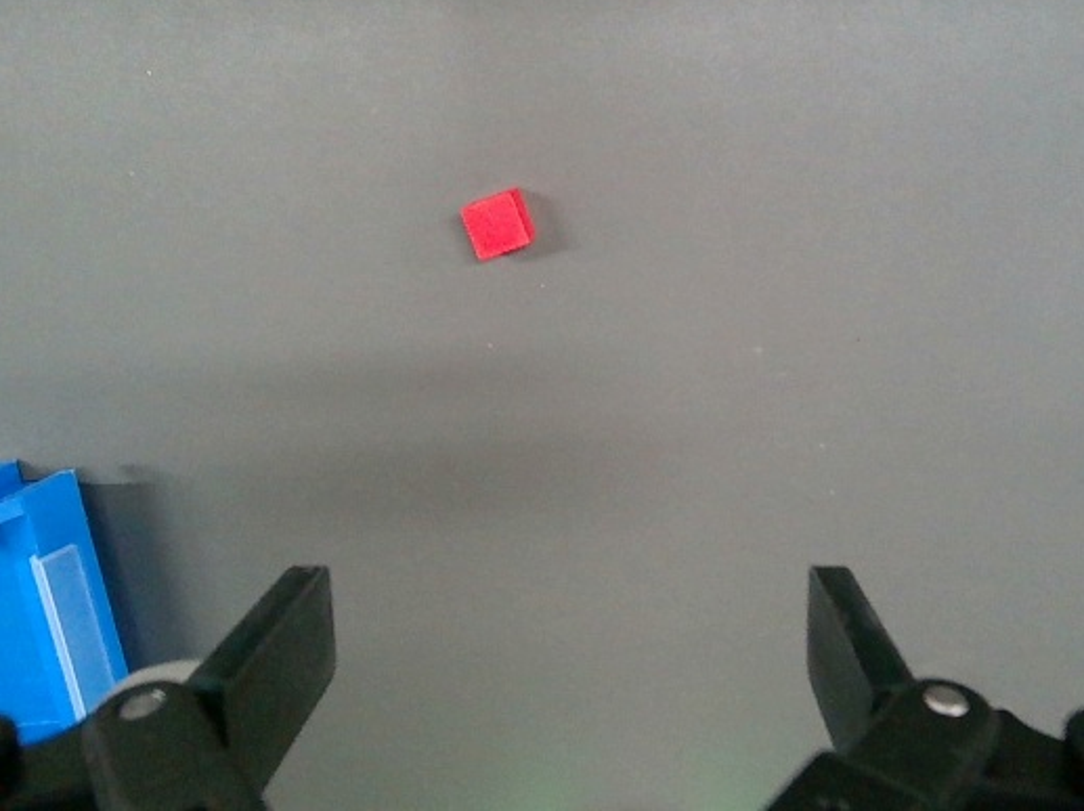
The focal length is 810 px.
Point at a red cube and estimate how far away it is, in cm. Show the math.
Position in the image: (497, 223)
Opposite edges: (468, 236), (529, 213)
Apparent size = sqrt((529 - 468)^2 + (236 - 213)^2) = 65 px
True size ≈ 4.4 cm
Distance = focal length * true size / apparent size = 810 * 4.4 / 65 = 54.8 cm
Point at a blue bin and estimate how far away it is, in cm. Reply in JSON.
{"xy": [26, 648], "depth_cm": 59.7}
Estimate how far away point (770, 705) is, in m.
0.632
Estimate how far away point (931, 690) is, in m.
0.107
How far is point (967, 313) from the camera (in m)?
0.567
